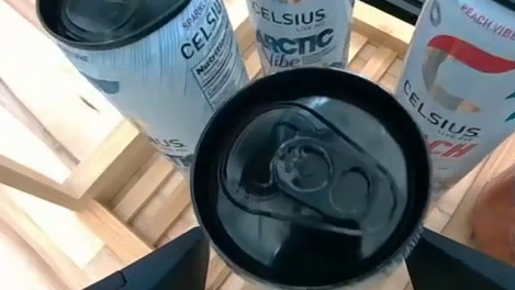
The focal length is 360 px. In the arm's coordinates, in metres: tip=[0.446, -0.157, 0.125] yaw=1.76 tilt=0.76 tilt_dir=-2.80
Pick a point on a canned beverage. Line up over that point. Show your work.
Canned beverage: at (306, 176)
Going straight down, the gripper lands at: (311, 239)
Error right in the image ≈ 0.001 m
Error up in the image ≈ 0.008 m
Image right, in the arm's axes = (cos(yaw), sin(yaw)) = (cos(1.76), sin(1.76)) = (-0.188, 0.982)
Image up, in the arm's axes = (-sin(yaw), cos(yaw)) = (-0.982, -0.188)
Move = error right * image right + error up * image up = 0.001 * (-0.188, 0.982) + 0.008 * (-0.982, -0.188) = (-0.008, -0.001) m
New position = tip + move = (0.446, -0.157) + (-0.008, -0.001) = (0.438, -0.158) m
Distance to move = sqrt((-0.008)^2 + (-0.001)^2) = 0.008 m
Lined up before the move (within 0.02 m)? 0.008 < 0.02, so yes
